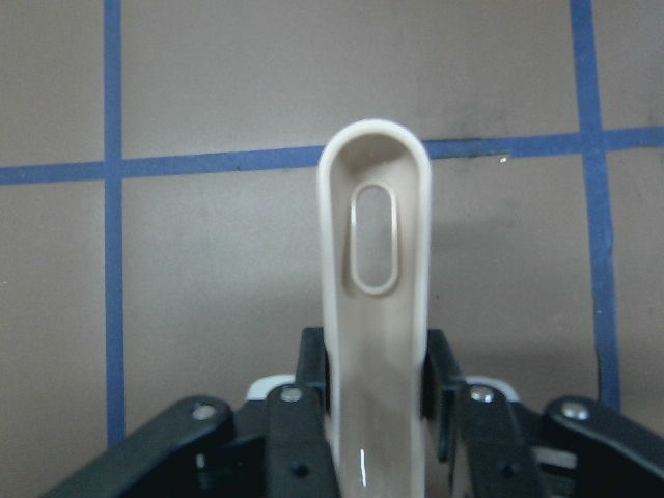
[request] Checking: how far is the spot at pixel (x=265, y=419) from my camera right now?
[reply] It's about 10.9 cm away.
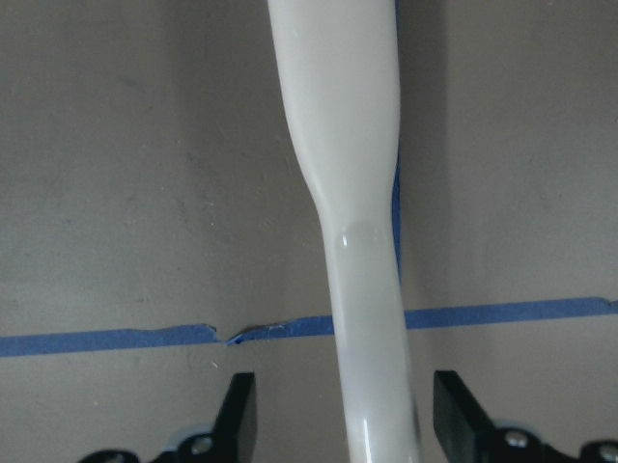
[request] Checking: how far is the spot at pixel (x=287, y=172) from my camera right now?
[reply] It's about 19.7 cm away.
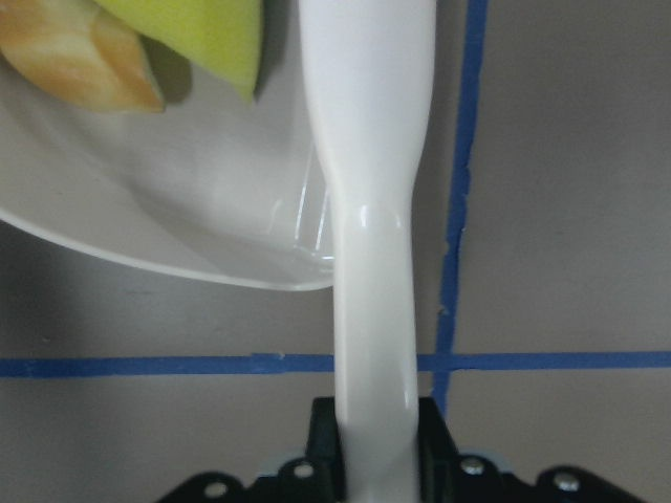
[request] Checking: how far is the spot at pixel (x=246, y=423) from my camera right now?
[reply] It's about 26.0 cm away.
